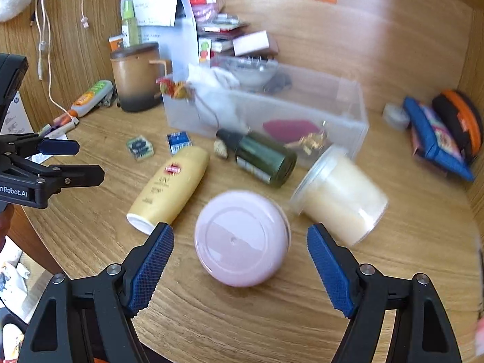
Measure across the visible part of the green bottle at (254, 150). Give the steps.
True span ~ 3.9 cm
Edge pixels: (245, 169), (263, 135)
Span in pixels = sqrt((263 - 245)**2 + (169 - 135)**2) = 38 px
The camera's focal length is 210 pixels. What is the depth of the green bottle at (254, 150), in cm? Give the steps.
Depth = focal length * true span / span in pixels = 210 * 3.9 / 38 = 21.6 cm
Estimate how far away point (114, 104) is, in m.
0.371
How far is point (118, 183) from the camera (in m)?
0.211
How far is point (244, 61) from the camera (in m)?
0.339
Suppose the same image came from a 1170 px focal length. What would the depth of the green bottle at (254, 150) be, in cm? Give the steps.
Depth = focal length * true span / span in pixels = 1170 * 3.9 / 38 = 120.1 cm
